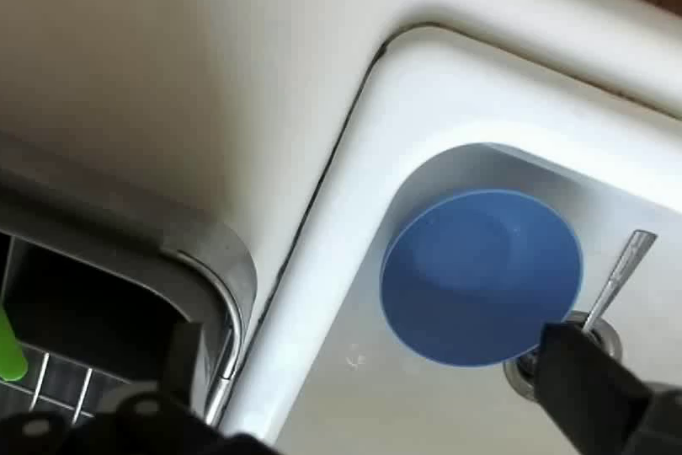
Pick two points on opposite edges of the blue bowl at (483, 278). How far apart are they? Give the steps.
Actual size ≈ 17.1 cm
Edge pixels: (409, 347), (549, 207)
Size in the image = √((549 - 409)² + (347 - 207)²) = 198 px
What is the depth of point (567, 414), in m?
0.145
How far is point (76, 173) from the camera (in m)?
0.382
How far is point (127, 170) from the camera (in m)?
0.412
